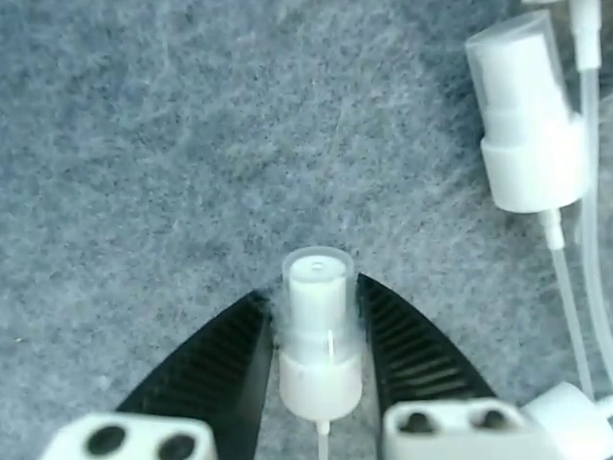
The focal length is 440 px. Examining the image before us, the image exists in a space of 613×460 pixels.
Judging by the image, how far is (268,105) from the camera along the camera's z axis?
0.12m

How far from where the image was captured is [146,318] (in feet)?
0.46

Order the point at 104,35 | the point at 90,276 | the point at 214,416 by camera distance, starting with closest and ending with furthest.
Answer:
the point at 214,416 → the point at 104,35 → the point at 90,276

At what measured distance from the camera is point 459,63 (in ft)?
0.36

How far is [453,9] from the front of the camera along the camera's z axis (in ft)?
0.35

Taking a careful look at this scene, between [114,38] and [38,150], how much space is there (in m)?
0.04

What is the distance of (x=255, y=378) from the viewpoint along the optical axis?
10.3 centimetres

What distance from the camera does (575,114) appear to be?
0.326 feet

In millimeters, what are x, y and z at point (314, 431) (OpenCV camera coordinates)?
(3, 70, 154)

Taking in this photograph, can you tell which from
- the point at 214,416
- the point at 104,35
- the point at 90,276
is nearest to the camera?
the point at 214,416

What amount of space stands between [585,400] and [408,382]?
0.08 meters

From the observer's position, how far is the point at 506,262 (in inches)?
5.08

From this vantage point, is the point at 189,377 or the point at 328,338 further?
the point at 328,338

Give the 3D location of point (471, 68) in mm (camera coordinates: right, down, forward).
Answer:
(38, -37, 101)

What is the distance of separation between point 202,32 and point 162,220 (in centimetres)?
5.3

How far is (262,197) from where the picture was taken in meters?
0.12

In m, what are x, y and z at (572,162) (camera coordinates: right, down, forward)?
(0.060, -0.015, 0.099)

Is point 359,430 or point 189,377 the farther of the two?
point 359,430

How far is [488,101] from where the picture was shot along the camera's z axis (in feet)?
0.33

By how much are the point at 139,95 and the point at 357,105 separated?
0.06 metres

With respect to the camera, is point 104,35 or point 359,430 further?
point 359,430

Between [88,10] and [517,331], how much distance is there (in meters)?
0.15

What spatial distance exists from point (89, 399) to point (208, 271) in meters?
0.07
